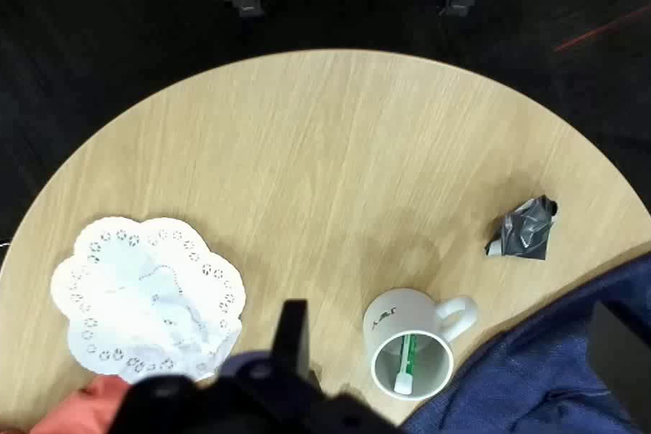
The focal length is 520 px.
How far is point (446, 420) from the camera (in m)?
0.69
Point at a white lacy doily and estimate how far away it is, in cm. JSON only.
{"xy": [149, 296], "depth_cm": 62.0}
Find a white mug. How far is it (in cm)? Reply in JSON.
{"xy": [403, 312], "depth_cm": 57.8}
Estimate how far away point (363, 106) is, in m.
0.56
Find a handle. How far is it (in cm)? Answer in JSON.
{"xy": [454, 305], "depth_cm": 58.0}
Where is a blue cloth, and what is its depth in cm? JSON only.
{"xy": [524, 392], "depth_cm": 67.0}
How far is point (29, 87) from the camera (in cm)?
128.9
